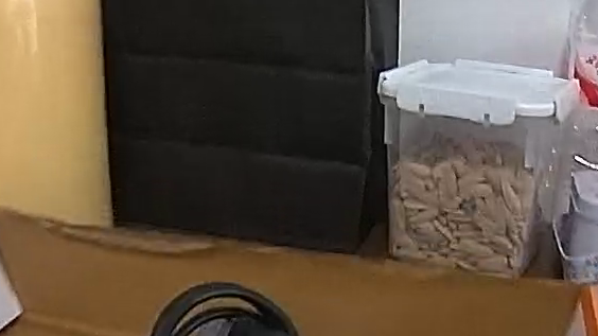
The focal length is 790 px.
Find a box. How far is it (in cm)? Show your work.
Pixel: (473, 133)
Endpoints: (389, 155), (551, 175)
Size in pixels = sqrt((551 - 389)^2 + (175 - 155)^2) = 163 px
True size ≈ 10.7 cm
Distance from the camera = focal length * true size / size in pixels = 790 * 10.7 / 163 = 51.9 cm
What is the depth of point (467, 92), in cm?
46.3
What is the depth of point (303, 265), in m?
0.373
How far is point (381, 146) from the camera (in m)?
0.550
